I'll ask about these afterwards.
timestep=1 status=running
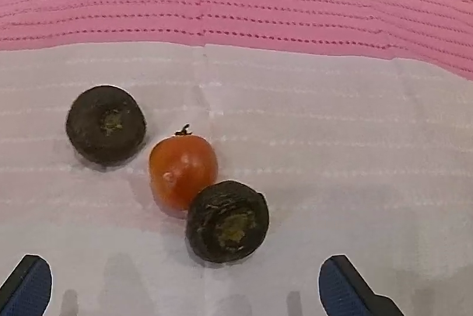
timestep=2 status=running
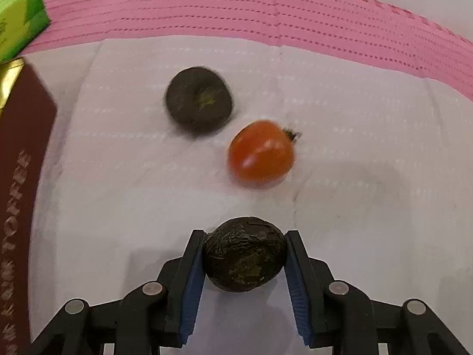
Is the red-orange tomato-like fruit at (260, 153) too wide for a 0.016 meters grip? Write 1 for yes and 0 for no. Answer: 1
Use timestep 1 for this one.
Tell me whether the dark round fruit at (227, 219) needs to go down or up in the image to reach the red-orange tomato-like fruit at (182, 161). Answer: up
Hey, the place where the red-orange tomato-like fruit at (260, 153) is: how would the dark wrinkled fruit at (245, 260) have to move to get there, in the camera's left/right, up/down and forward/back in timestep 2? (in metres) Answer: 0.007 meters to the right, 0.043 meters up and 0.031 meters forward
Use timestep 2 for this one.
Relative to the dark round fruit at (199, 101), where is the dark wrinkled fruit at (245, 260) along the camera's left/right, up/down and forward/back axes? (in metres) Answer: 0.025 meters to the right, 0.072 meters down and 0.042 meters back
